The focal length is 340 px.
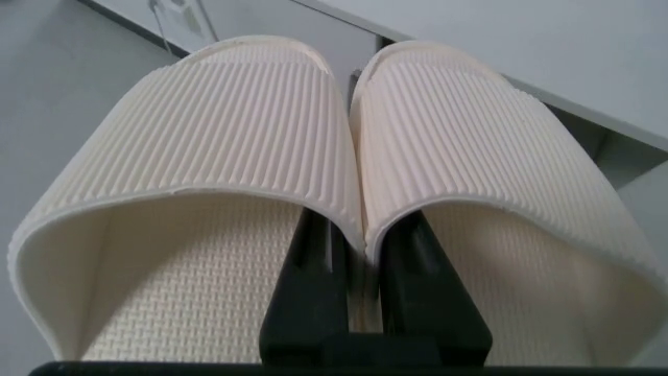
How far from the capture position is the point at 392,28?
1.180 ft

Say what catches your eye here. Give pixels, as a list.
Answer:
- cream slippers [240, 125]
